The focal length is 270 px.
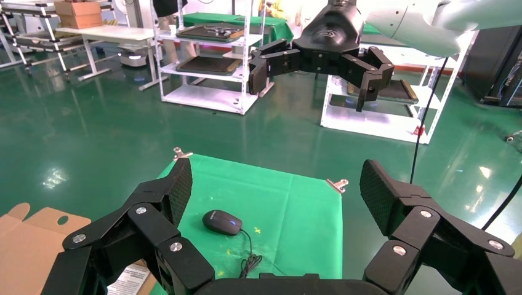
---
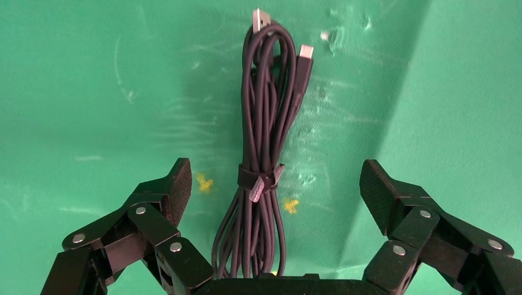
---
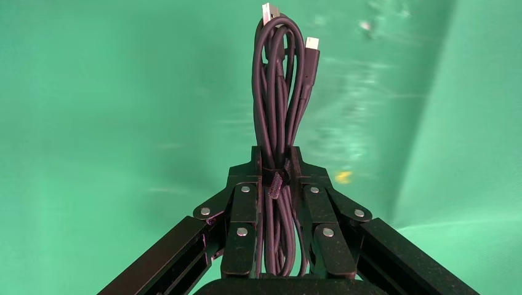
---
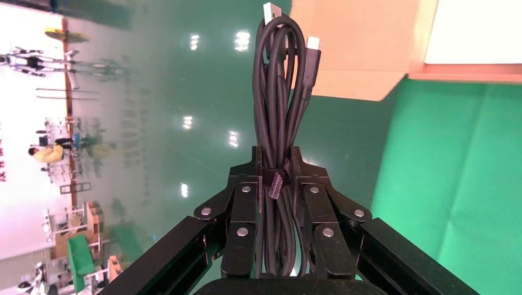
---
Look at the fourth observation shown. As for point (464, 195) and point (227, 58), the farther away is point (227, 58).
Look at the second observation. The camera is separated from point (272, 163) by 0.16m.
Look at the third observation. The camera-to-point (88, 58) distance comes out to 0.20m.
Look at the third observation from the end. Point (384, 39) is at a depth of 0.17m.
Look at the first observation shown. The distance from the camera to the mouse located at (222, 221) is 0.65m.
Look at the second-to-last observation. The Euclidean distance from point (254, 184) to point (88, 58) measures 0.17m.
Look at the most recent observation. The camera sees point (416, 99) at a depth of 0.40m.
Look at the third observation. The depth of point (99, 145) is 0.22m.
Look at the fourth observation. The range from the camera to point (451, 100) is 0.37m.
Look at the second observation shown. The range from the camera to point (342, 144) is 0.18m.
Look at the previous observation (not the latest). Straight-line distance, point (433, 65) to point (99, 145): 0.26m.
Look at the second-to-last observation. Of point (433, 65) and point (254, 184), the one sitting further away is point (433, 65).
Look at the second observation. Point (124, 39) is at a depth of 0.17m.
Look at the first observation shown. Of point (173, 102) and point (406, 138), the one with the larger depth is point (173, 102).
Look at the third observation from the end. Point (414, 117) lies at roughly 0.18m from the camera.
